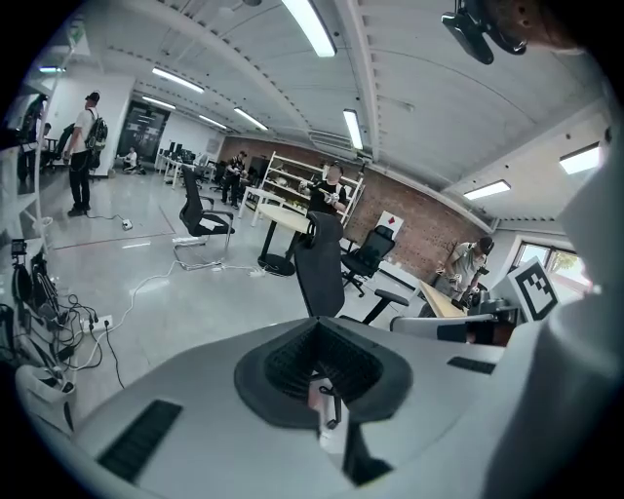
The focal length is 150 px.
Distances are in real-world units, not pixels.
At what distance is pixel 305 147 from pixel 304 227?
14.470 feet

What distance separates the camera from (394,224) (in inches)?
133.07

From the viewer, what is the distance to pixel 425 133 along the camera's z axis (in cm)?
176.6

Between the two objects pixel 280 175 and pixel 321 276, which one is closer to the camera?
pixel 321 276

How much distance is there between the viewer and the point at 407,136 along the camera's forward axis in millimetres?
2170

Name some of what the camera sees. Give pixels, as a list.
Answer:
- desks (284,217)

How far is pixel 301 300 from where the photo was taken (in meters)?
1.649

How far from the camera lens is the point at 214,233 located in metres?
1.331

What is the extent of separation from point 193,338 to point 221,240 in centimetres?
163.7

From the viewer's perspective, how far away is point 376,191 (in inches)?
160.53

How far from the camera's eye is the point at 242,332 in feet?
3.177

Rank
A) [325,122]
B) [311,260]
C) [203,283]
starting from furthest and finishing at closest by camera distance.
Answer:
[325,122], [203,283], [311,260]

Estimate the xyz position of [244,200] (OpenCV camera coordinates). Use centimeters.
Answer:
(-161.2, -103.6, 314.3)

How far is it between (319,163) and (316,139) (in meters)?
0.838

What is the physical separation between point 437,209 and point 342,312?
406.3 centimetres

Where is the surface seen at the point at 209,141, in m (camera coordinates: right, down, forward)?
(-4.552, -4.498, 4.782)

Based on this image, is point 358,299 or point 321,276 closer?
point 321,276

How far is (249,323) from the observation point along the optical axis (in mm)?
1075
